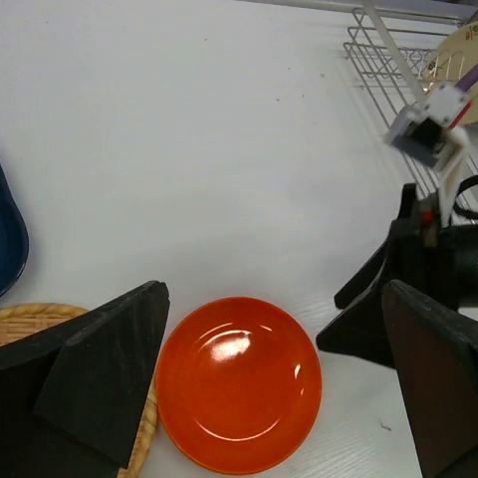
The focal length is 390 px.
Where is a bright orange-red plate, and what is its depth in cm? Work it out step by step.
Pixel: (238, 378)
Endpoints: (156, 386), (321, 386)
Span in the image = 321 − 156 = 165 px
Physical span ≈ 14.8 cm
Distance from the camera = focal length × physical span / span in the image = 390 × 14.8 / 165 = 35.0 cm
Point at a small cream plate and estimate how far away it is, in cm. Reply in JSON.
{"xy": [468, 45], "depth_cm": 59.0}
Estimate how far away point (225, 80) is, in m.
0.509
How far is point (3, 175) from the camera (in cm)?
33.3
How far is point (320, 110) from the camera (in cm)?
55.0
